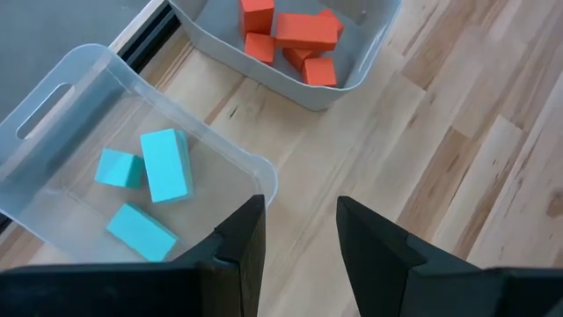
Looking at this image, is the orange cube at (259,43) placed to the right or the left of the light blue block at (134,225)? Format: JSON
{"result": "right"}

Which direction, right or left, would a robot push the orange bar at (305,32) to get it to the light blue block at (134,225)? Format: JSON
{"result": "left"}

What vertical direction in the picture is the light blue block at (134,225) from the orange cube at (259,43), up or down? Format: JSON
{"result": "down"}

